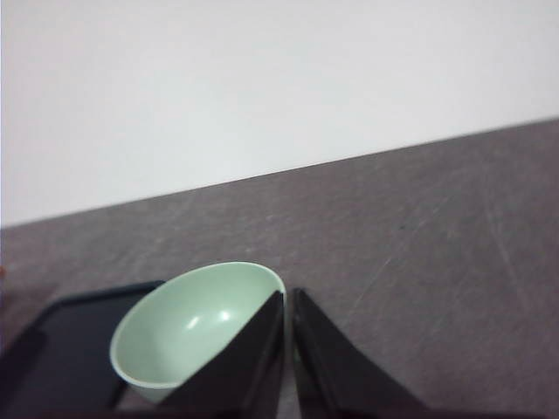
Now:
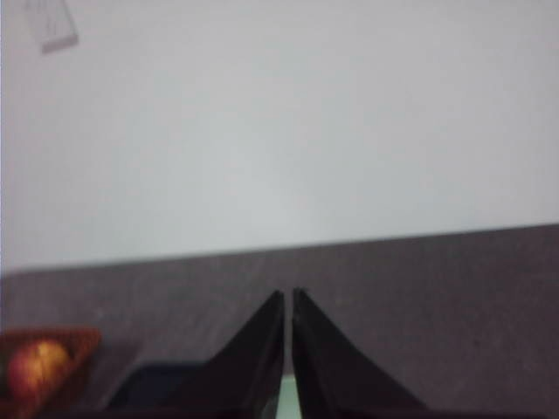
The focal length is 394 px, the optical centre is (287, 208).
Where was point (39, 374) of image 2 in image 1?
out of view
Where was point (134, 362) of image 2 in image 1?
[49, 300]
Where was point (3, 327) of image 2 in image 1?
out of view
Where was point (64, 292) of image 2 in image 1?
out of view
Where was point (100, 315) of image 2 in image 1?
[11, 268]
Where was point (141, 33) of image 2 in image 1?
out of view
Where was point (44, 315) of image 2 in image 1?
out of view
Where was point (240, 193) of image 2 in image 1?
[160, 128]
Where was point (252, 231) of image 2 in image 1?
[179, 170]
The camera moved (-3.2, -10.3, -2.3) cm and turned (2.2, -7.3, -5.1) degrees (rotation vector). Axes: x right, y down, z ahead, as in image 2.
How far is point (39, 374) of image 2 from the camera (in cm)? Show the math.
Match in image 1: out of view, so can't triangulate
Estimated depth ≈ 46.5 cm
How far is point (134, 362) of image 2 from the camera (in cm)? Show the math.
Match in image 1: (49, 300)
Lens distortion: small
Without the rotation = (49, 300) rotated by (-2.2, 7.3, 5.1) degrees = (104, 291)
Parallax in y = 291 − 362 = -71 px
Pixels from centre = 291 − 208 = 83 px
Depth = (focal length × move down − pixels from centre × move ahead) ÷ parallax = (394 × (-10.3) − 83 × (-2.3)) ÷ (-71) = (-4058.2 − (-190.9)) ÷ (-71) = -3867.3 ÷ (-71) = 54.5 cm
